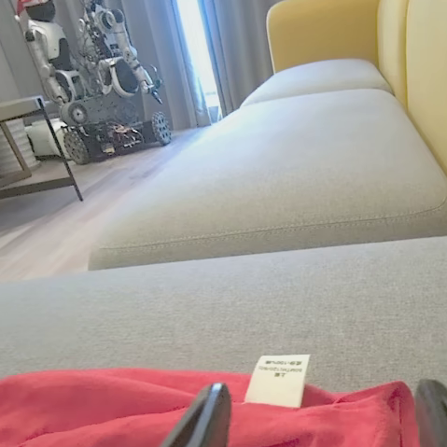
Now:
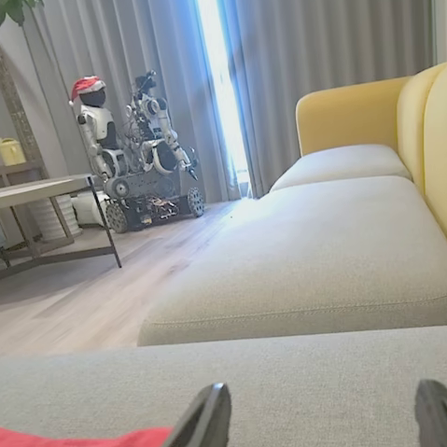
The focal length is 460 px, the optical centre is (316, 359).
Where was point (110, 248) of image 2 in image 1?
[69, 179]
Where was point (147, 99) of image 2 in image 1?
[102, 11]
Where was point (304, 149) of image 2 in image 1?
[276, 66]
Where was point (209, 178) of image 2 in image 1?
[175, 102]
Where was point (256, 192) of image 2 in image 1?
[226, 115]
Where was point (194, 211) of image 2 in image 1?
[160, 138]
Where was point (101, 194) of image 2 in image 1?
[57, 121]
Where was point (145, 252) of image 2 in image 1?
[108, 183]
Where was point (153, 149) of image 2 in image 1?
[111, 69]
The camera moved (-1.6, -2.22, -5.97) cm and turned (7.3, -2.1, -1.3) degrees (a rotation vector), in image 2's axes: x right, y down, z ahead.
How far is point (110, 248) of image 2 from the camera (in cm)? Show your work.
In image 1: (69, 179)
Lens distortion: small
Without the rotation = (69, 179) rotated by (-7.3, 2.1, 1.3) degrees = (103, 241)
Shift in x = 103 - 110 = -7 px, too small to triangulate
Depth by eye ~ 245.5 cm
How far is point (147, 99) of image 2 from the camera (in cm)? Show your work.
In image 1: (102, 11)
Lens distortion: too large to triangulate
Depth by eye ~ 331.8 cm
